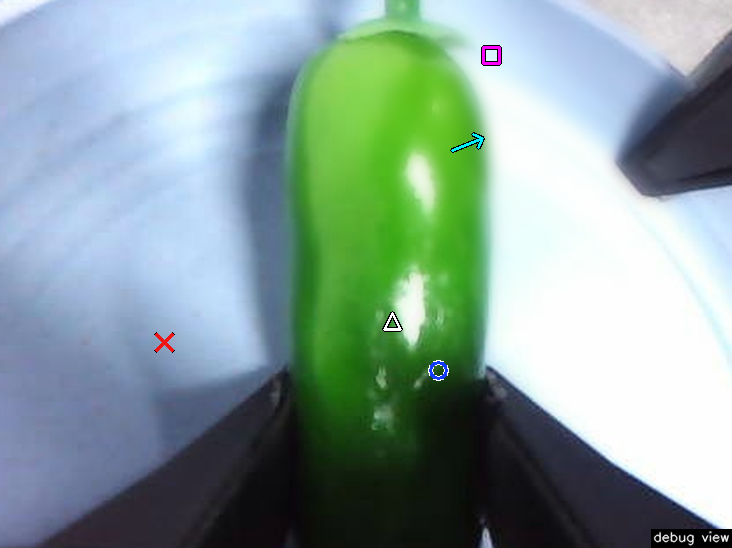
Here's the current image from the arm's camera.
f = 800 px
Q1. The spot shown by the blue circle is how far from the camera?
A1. The range from the camera to the spot shown by the blue circle is 11.5 centimeters.

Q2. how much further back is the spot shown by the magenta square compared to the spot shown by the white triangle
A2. The depth of the spot shown by the magenta square minus the depth of the spot shown by the white triangle comes out to 5.0 centimeters.

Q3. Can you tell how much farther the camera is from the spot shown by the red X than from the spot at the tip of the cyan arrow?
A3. In this image, the spot shown by the red X is behind the spot at the tip of the cyan arrow by roughly 2.7 centimeters.

